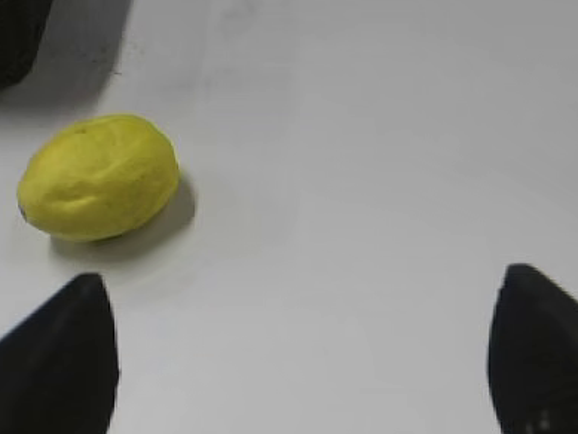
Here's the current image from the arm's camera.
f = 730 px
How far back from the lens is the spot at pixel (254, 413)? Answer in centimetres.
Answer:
34.8 cm
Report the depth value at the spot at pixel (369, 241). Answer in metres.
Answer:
0.401 m
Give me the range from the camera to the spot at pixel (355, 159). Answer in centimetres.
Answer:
43.4 cm
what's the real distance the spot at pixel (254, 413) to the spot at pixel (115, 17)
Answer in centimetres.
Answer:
30.4 cm
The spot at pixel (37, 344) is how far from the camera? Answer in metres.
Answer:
0.095 m
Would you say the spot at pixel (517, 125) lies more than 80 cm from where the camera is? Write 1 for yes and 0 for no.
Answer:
0
